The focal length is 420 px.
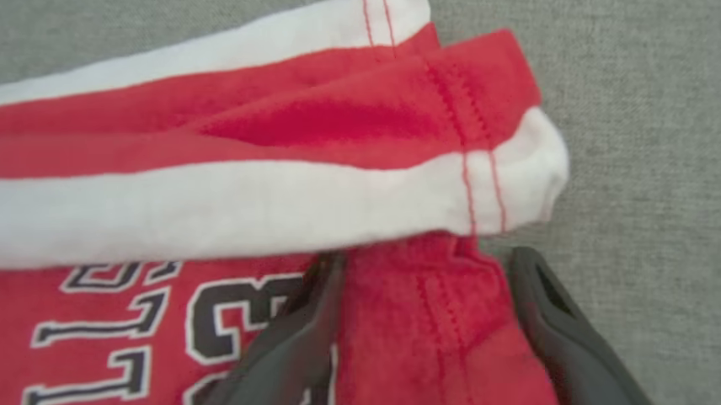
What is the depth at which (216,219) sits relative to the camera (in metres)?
0.087

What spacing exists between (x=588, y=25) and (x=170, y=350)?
0.130 metres

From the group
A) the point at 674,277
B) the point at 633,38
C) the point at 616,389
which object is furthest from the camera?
the point at 633,38

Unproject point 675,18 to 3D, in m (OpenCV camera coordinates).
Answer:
(0.086, -0.051, 0.106)

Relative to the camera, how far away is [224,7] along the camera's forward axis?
137 mm

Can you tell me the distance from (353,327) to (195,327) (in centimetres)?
3.2

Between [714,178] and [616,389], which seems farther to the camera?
[714,178]

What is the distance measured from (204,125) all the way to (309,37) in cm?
3.6

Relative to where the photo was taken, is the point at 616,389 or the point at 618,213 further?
the point at 618,213

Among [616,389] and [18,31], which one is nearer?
[616,389]

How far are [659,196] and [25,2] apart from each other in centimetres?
20.9

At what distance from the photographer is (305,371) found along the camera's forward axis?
79 millimetres

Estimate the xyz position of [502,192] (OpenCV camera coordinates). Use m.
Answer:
(0.029, -0.002, 0.082)

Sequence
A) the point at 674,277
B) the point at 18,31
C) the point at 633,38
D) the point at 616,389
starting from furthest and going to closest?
the point at 18,31 → the point at 633,38 → the point at 674,277 → the point at 616,389

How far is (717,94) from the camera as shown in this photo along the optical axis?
95 millimetres

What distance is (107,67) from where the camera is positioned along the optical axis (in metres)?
0.123

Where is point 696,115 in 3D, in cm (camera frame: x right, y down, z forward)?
(8.3, -2.2, 9.4)

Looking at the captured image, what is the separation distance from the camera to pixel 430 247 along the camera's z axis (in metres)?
0.090

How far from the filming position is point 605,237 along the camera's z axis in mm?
89

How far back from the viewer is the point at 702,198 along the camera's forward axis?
0.087 m

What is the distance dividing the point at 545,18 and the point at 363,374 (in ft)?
0.343

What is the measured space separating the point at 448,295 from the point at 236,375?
43mm

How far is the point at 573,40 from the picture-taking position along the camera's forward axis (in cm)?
10.9
